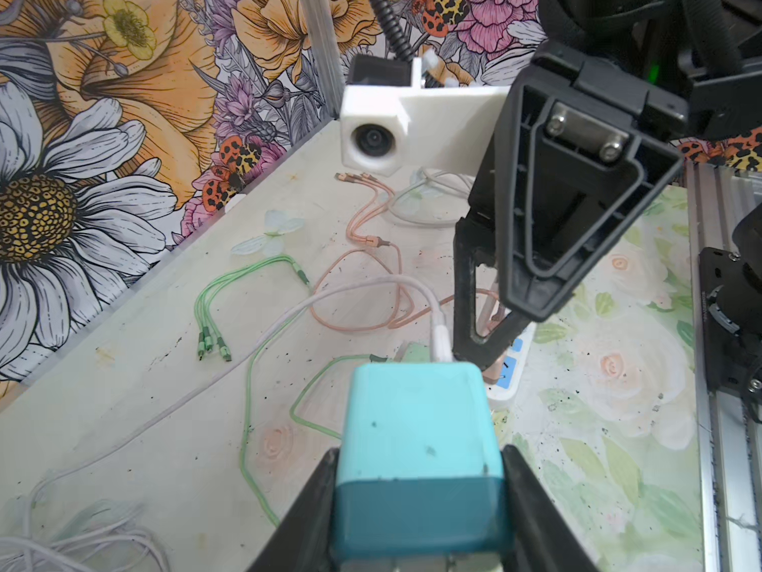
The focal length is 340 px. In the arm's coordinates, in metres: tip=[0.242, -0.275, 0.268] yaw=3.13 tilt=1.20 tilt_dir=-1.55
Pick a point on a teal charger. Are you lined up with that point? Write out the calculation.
Teal charger: pixel (419, 496)
Spot straight below the gripper: (419, 472)
Gap right in the image ≈ 0.002 m
Gap up in the image ≈ -0.009 m
Image right, in the arm's axes = (cos(yaw), sin(yaw)) = (cos(3.13), sin(3.13)) = (-1.000, 0.012)
Image up, in the arm's axes = (-sin(yaw), cos(yaw)) = (-0.012, -1.000)
Move = gap right * image right + gap up * image up = 0.002 * (-1.000, 0.012) + (-0.009) * (-0.012, -1.000) = (-0.002, 0.009) m
New position = tip + move = (0.242, -0.275) + (-0.002, 0.009) = (0.240, -0.266) m
Distance to move = sqrt((-0.002)^2 + 0.009^2) = 0.009 m
Lined up (within 0.02 m)? 0.009 < 0.02, so yes
